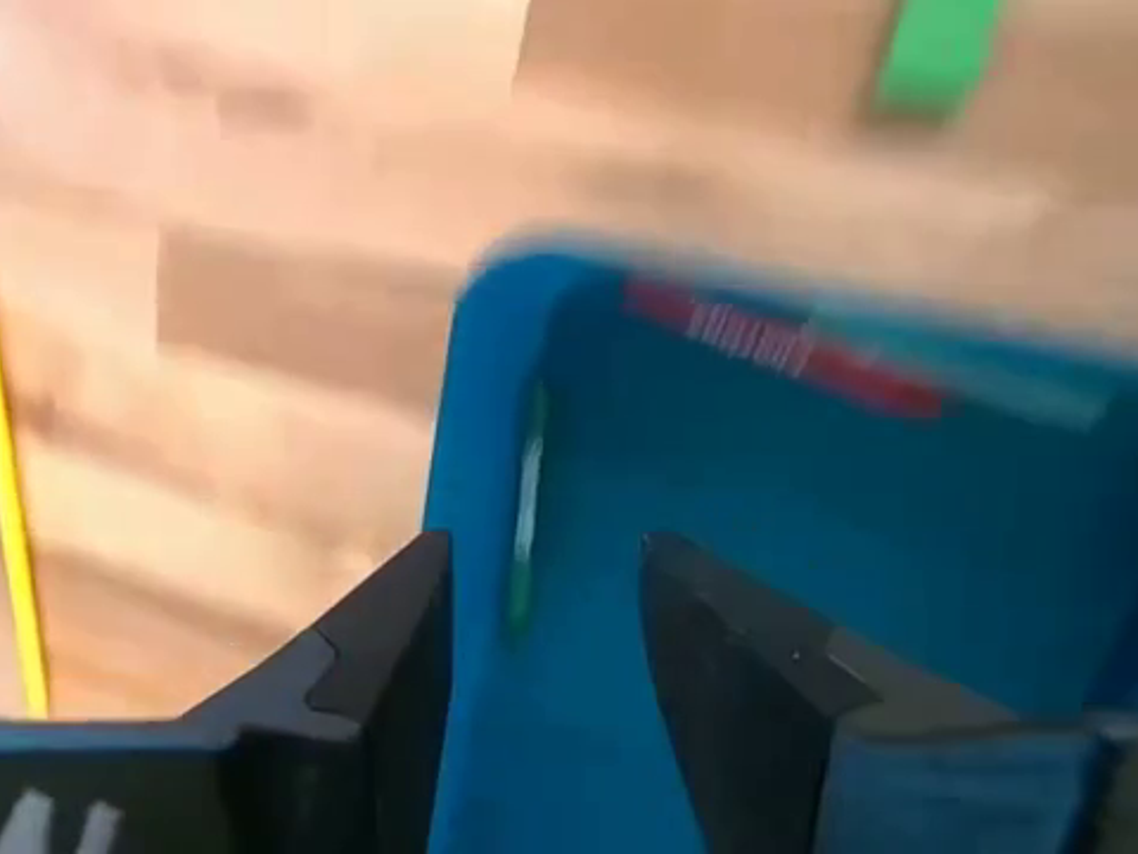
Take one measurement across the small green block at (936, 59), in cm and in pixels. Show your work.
Actual size ≈ 2.3 cm
Edges: (883, 49), (983, 69)
Apparent size = √((983 − 883)² + (69 − 49)²) = 102 px
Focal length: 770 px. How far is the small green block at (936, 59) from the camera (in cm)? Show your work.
Distance = focal length × actual size ÷ apparent size = 770 × 2.3 ÷ 102 = 17.4 cm
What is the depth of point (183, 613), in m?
0.280
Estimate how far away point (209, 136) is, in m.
0.227
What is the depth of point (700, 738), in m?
0.085
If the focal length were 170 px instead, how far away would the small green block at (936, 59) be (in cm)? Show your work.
Distance = focal length × actual size ÷ apparent size = 170 × 2.3 ÷ 102 = 3.8 cm
